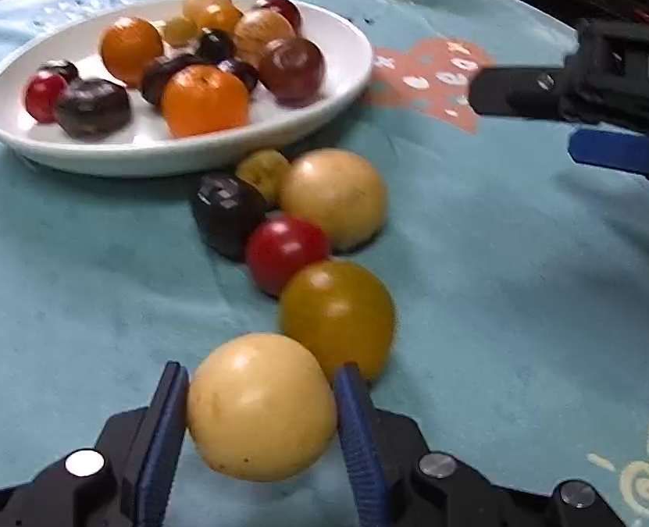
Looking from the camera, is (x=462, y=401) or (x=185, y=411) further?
(x=462, y=401)

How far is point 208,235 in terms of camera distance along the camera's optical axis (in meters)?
0.190

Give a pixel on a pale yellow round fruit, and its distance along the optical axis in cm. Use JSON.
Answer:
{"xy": [260, 416], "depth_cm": 10.2}

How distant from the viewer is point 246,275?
0.194 m

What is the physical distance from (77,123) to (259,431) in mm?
210

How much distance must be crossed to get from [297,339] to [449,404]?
0.193 ft

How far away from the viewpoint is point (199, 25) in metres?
0.310

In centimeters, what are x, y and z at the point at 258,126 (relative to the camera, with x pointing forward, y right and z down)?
(20.4, -2.8, -6.0)

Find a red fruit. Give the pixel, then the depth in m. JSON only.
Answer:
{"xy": [287, 248], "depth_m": 0.173}

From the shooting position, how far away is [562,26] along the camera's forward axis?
1.356ft

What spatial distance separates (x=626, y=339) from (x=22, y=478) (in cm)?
23.8

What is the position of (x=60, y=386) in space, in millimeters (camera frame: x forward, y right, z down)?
(152, -95, 46)

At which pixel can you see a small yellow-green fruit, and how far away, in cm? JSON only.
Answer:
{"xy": [264, 170], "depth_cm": 20.9}

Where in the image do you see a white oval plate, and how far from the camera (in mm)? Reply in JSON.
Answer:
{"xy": [119, 151], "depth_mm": 188}

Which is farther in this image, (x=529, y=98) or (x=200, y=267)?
(x=200, y=267)

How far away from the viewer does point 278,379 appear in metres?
0.107

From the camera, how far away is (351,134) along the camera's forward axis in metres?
0.264

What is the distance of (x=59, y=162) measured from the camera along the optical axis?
0.653 ft

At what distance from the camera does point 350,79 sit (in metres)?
0.274

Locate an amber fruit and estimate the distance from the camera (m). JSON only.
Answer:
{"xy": [336, 315], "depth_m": 0.146}

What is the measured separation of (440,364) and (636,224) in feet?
0.495

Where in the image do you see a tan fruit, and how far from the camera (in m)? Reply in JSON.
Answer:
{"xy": [334, 197], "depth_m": 0.192}

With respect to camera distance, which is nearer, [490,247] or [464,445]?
[464,445]
